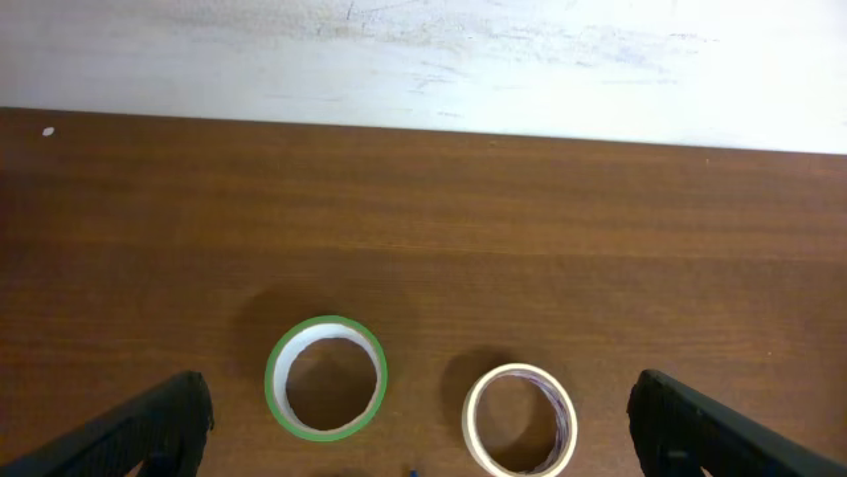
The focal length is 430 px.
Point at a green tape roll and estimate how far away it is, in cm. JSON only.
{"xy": [327, 326], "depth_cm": 33.4}
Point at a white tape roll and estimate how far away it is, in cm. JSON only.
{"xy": [524, 371], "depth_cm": 36.2}
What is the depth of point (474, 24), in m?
0.368
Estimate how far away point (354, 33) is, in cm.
37.4
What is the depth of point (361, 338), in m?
0.334
